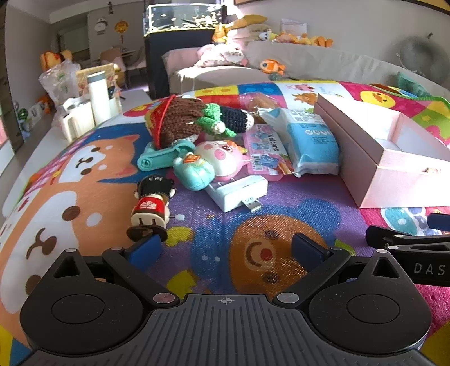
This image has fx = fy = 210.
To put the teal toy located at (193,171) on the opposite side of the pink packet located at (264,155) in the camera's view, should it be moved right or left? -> Right.
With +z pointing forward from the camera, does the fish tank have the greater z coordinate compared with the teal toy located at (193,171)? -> Yes.
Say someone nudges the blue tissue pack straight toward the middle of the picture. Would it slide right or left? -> Left.
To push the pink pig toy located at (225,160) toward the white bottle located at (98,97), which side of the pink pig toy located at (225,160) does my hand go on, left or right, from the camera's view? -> Right.
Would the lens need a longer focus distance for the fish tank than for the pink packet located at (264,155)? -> Yes.
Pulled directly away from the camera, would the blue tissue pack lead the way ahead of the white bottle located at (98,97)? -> No.
